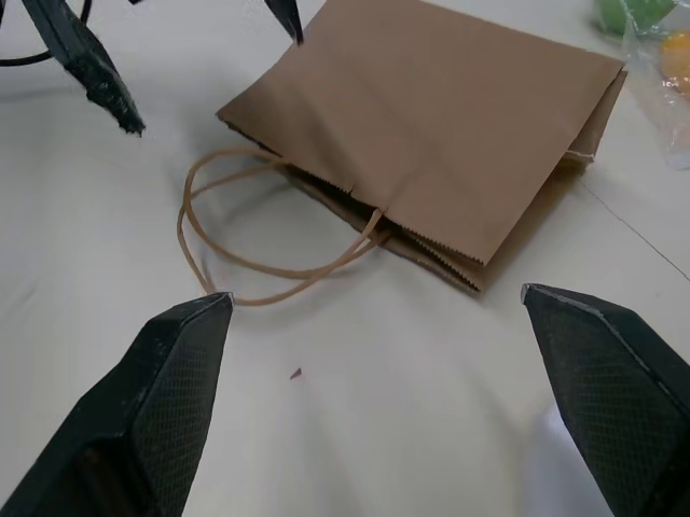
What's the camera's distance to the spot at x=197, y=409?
about 7.8 centimetres
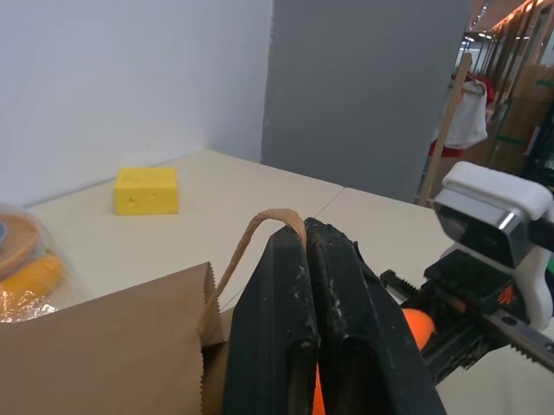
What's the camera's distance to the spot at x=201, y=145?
about 86.6 centimetres
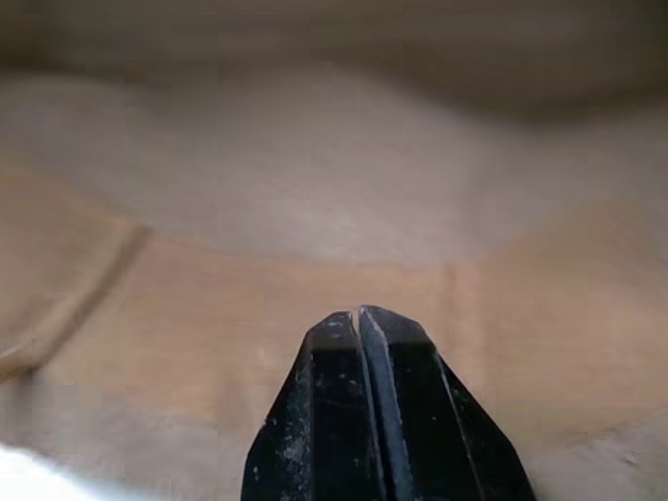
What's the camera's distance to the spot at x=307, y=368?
about 7.4 centimetres
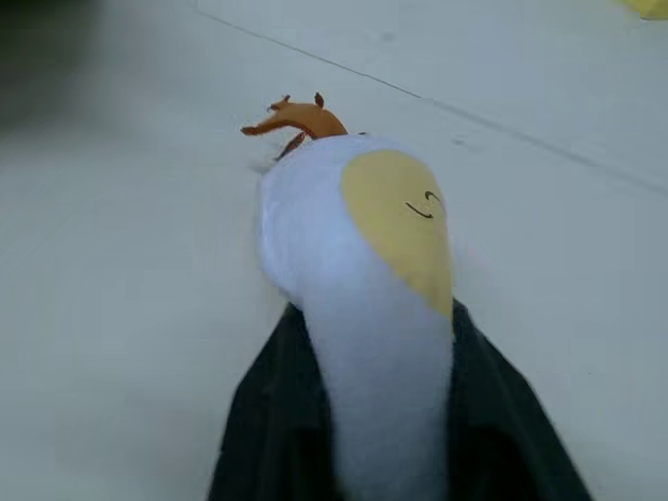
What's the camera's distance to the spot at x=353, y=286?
about 6.6 centimetres
